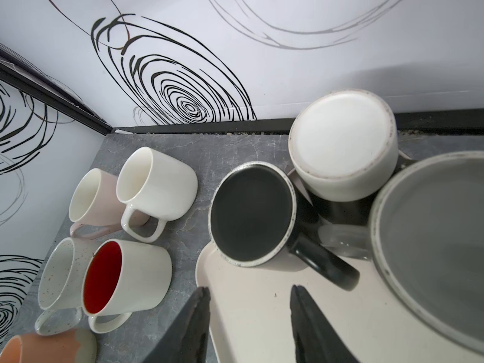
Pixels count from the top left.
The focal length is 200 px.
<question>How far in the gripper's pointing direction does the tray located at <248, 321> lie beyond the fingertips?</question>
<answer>roughly 7.3 cm</answer>
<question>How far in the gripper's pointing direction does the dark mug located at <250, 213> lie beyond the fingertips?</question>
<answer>roughly 6.9 cm</answer>
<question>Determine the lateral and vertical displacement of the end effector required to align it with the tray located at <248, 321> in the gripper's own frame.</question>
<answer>right: 0.2 cm, then down: 14.4 cm</answer>
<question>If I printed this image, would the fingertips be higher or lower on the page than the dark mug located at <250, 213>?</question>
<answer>lower</answer>
